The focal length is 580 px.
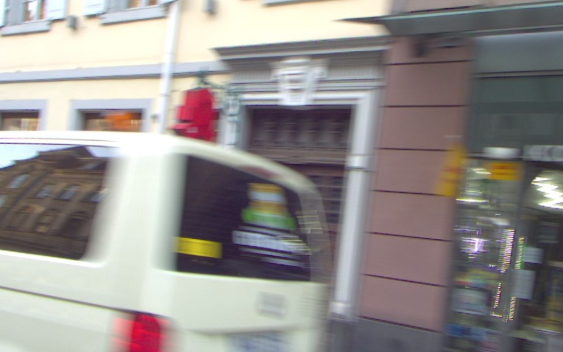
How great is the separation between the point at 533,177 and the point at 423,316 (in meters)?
1.84

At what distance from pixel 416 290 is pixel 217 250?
4.28 meters

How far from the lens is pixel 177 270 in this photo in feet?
8.25

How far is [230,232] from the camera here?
269cm

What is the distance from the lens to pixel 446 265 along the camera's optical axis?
628 cm

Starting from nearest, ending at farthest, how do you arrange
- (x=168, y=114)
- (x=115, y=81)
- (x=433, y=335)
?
1. (x=433, y=335)
2. (x=168, y=114)
3. (x=115, y=81)

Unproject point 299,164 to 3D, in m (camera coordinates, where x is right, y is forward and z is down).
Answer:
(0.25, 7.90, -0.14)

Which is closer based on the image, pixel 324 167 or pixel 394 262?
pixel 394 262

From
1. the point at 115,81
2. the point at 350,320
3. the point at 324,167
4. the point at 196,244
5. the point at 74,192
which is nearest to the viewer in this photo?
the point at 196,244

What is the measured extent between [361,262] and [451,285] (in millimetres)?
1205

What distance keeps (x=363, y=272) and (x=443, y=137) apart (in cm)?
181

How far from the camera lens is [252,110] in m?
8.47

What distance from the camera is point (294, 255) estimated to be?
136 inches

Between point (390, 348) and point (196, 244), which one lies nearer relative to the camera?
point (196, 244)

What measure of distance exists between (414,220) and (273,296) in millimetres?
3821

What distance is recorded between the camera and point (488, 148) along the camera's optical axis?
6302 mm

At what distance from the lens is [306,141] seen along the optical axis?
26.3 ft

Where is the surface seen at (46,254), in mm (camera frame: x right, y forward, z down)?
(-1117, 2721, 361)

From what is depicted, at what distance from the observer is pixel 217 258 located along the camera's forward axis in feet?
8.68

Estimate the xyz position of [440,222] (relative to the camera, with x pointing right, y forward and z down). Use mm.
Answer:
(1770, 6386, 497)

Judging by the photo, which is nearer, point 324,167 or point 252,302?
point 252,302

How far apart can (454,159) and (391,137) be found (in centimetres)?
104

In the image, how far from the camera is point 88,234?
8.66 feet
